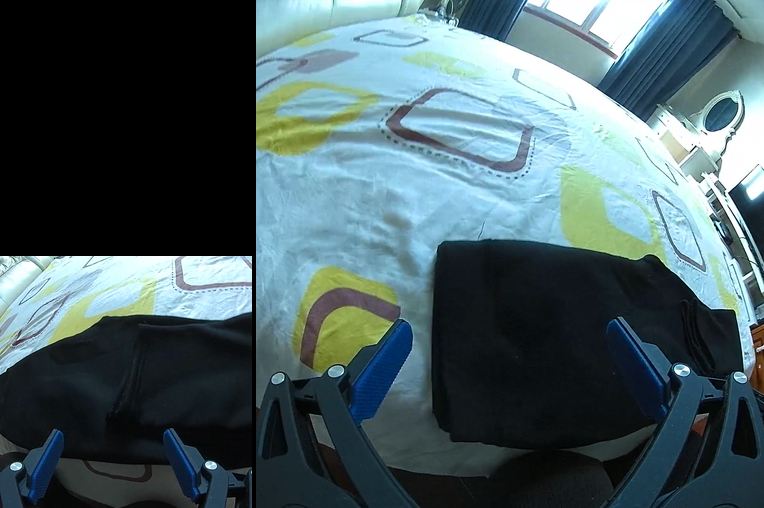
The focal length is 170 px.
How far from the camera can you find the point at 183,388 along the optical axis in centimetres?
16.9

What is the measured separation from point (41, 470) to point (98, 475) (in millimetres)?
156

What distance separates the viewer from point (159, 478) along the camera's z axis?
0.16 m

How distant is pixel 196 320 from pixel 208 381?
0.10m

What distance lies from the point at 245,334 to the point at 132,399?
154 millimetres

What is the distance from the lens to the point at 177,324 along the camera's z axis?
213mm

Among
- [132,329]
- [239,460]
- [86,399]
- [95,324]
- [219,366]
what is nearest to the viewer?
[239,460]

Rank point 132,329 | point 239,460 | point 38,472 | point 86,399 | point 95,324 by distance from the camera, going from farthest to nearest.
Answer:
point 95,324 → point 132,329 → point 86,399 → point 239,460 → point 38,472

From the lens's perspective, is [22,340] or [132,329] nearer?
[132,329]

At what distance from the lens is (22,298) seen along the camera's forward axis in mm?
941

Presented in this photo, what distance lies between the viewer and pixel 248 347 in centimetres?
15.1

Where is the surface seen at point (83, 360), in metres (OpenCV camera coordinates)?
(-0.066, -0.033, 0.257)

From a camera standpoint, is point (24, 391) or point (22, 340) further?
point (22, 340)

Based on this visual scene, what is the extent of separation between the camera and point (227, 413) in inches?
5.38

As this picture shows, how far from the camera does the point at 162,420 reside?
0.530ft

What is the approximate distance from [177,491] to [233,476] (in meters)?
0.11

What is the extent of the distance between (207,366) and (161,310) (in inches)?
5.93

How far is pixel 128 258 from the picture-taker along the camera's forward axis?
0.50m

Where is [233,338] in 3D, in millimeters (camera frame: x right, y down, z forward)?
(124, -51, 164)

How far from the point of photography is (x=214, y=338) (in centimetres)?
17.5

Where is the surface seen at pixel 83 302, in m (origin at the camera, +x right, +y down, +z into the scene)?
(-0.112, -0.216, 0.413)

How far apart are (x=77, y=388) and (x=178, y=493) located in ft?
0.59

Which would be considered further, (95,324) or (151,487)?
(95,324)
